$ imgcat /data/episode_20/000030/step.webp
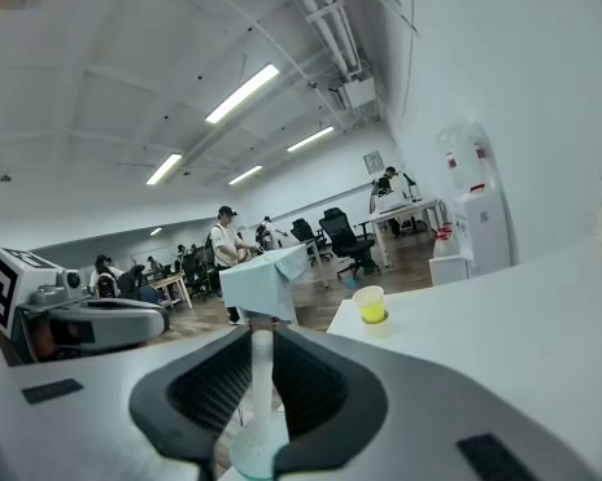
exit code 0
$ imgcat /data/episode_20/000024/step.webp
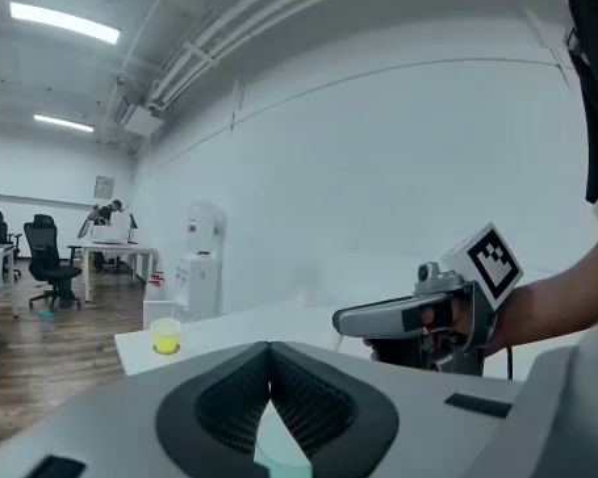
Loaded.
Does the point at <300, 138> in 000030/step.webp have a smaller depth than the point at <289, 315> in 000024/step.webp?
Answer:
nope
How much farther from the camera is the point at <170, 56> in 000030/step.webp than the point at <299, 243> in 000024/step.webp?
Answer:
29 centimetres
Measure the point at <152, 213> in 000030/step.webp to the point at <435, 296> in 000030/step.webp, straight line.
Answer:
approx. 515 centimetres
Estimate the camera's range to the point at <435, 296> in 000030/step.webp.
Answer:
approx. 45 centimetres
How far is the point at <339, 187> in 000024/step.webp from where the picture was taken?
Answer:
approx. 111 centimetres
